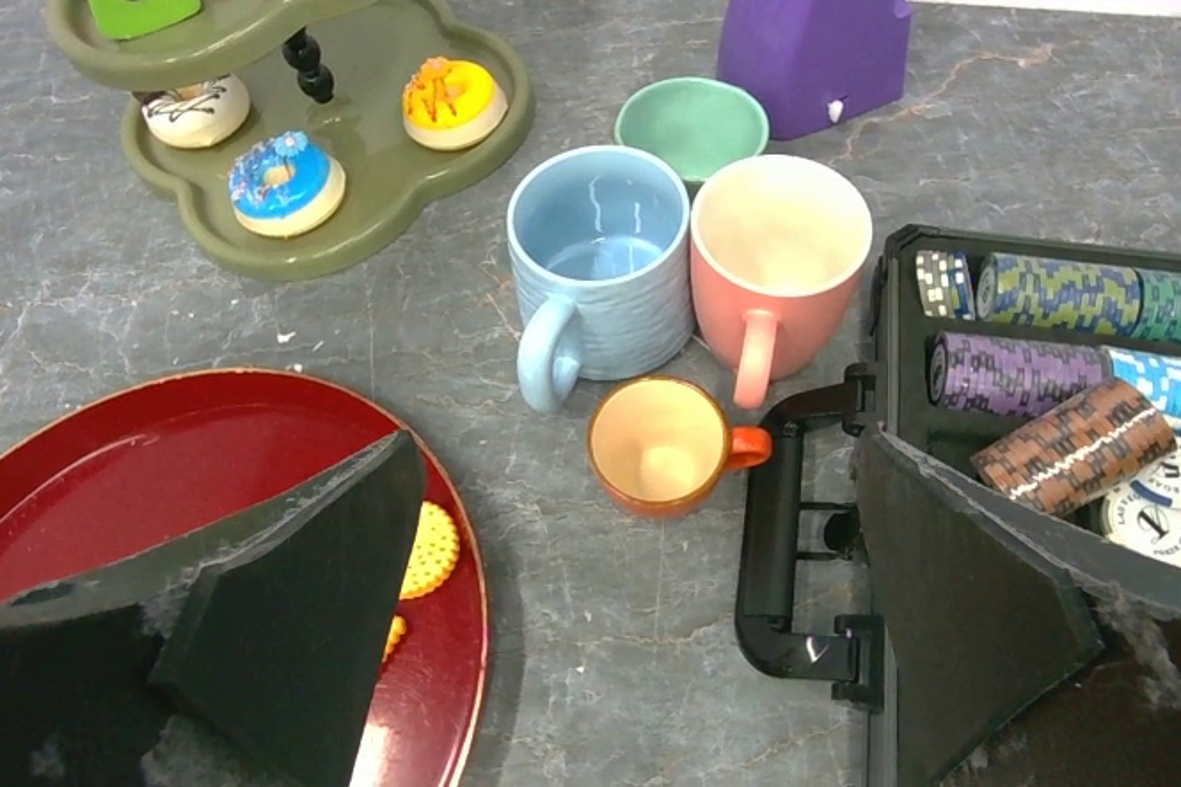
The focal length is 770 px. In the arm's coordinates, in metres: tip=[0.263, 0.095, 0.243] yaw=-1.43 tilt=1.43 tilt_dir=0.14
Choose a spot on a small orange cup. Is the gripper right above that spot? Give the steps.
Small orange cup: pixel (663, 445)
Where the gripper would land: (664, 665)
Gap right in the image ≈ 0.002 m
Gap up in the image ≈ 0.086 m
Image right, in the arm's axes = (cos(yaw), sin(yaw)) = (cos(-1.43), sin(-1.43)) = (0.140, -0.990)
Image up, in the arm's axes = (-sin(yaw), cos(yaw)) = (0.990, 0.140)
Move = gap right × image right + gap up × image up = 0.002 × (0.140, -0.990) + 0.086 × (0.990, 0.140) = (0.085, 0.010) m
Target = tip + move = (0.263, 0.095) + (0.085, 0.010) = (0.348, 0.105) m
Length of the move = √(0.085² + 0.010²) = 0.086 m
Lined up (within 0.02 m)? 0.086 ≥ 0.02, so no
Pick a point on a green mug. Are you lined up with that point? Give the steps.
Green mug: pixel (691, 127)
Where the gripper would land: (664, 665)
Gap right in the image ≈ 0.023 m
Gap up in the image ≈ 0.307 m
Image right, in the arm's axes = (cos(yaw), sin(yaw)) = (cos(-1.43), sin(-1.43)) = (0.140, -0.990)
Image up, in the arm's axes = (-sin(yaw), cos(yaw)) = (0.990, 0.140)
Move = gap right × image right + gap up × image up = 0.023 × (0.140, -0.990) + 0.307 × (0.990, 0.140) = (0.307, 0.020) m
Target = tip + move = (0.263, 0.095) + (0.307, 0.020) = (0.570, 0.115) m
Length of the move = √(0.307² + 0.020²) = 0.308 m
Lined up (within 0.02 m)? 0.308 ≥ 0.02, so no
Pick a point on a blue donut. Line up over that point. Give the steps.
Blue donut: pixel (277, 183)
Where the gripper would land: (664, 665)
Gap right in the image ≈ -0.232 m
Gap up in the image ≈ 0.274 m
Image right, in the arm's axes = (cos(yaw), sin(yaw)) = (cos(-1.43), sin(-1.43)) = (0.140, -0.990)
Image up, in the arm's axes = (-sin(yaw), cos(yaw)) = (0.990, 0.140)
Move = gap right × image right + gap up × image up = -0.232 × (0.140, -0.990) + 0.274 × (0.990, 0.140) = (0.239, 0.268) m
Target = tip + move = (0.263, 0.095) + (0.239, 0.268) = (0.502, 0.363) m
Length of the move = √(0.239² + 0.268²) = 0.359 m
Lined up before moving (within 0.02 m)? 0.359 ≥ 0.02, so no
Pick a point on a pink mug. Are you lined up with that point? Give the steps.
Pink mug: pixel (778, 254)
Where the gripper would land: (664, 665)
Gap right in the image ≈ 0.060 m
Gap up in the image ≈ 0.175 m
Image right, in the arm's axes = (cos(yaw), sin(yaw)) = (cos(-1.43), sin(-1.43)) = (0.140, -0.990)
Image up, in the arm's axes = (-sin(yaw), cos(yaw)) = (0.990, 0.140)
Move = gap right × image right + gap up × image up = 0.060 × (0.140, -0.990) + 0.175 × (0.990, 0.140) = (0.182, -0.035) m
Target = tip + move = (0.263, 0.095) + (0.182, -0.035) = (0.445, 0.060) m
Length of the move = √(0.182² + (-0.035)²) = 0.185 m
Lined up (within 0.02 m)? 0.185 ≥ 0.02, so no
